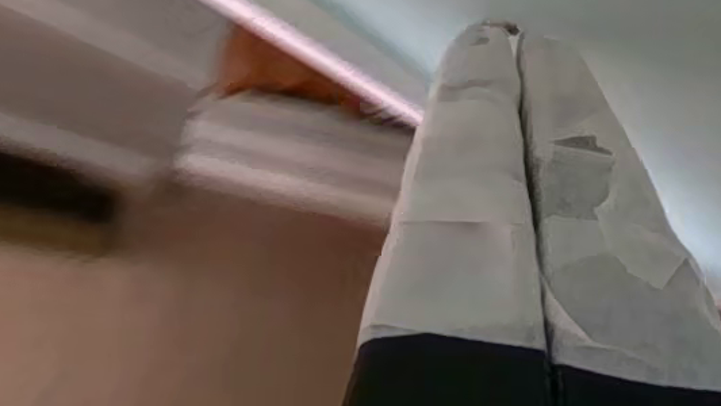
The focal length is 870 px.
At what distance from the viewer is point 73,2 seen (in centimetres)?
80.8

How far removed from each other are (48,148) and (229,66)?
0.609 ft

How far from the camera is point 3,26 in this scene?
0.779 meters

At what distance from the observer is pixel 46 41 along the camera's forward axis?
82.0 centimetres

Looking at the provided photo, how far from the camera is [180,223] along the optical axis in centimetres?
108.2

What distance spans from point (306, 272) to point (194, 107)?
0.736 feet

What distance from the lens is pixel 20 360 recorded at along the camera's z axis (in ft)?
3.786

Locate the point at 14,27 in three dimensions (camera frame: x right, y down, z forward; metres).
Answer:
(-0.306, -0.157, 0.787)

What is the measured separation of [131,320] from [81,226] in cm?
12.7

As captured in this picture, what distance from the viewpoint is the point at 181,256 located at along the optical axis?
1.075 meters

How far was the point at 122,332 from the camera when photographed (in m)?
1.093

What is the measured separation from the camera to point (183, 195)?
107.7 centimetres

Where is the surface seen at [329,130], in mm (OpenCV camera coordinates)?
(-30, -78, 927)

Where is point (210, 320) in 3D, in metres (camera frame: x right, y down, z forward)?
(-0.169, 0.131, 1.042)

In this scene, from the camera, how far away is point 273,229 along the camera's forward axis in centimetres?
102.4
